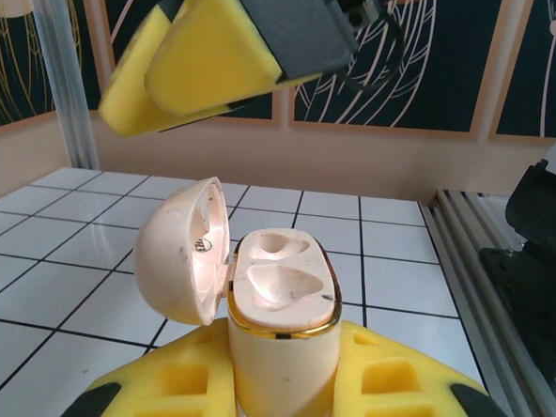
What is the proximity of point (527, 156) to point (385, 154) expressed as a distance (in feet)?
0.785

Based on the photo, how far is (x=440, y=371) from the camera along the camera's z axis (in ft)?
0.217

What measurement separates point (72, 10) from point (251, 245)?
788 mm

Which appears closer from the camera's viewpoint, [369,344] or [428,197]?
[369,344]

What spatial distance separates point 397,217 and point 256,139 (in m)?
0.302

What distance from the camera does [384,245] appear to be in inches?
20.37

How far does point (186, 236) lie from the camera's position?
0.209 feet

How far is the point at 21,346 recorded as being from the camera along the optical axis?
34.0cm

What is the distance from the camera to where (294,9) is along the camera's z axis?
0.115 metres

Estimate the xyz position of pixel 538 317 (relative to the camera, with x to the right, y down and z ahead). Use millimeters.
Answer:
(267, 112, 381)

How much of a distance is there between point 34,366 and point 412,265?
0.421 m

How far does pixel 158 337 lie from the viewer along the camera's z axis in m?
0.356

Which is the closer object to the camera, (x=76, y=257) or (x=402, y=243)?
(x=76, y=257)

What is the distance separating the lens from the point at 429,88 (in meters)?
0.629

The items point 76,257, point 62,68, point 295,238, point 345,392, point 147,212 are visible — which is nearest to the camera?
point 345,392

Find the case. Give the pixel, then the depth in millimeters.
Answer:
(283, 348), 61 millimeters

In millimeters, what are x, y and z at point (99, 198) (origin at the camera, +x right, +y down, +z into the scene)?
(-305, -17, 626)

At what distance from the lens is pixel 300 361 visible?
0.206 feet
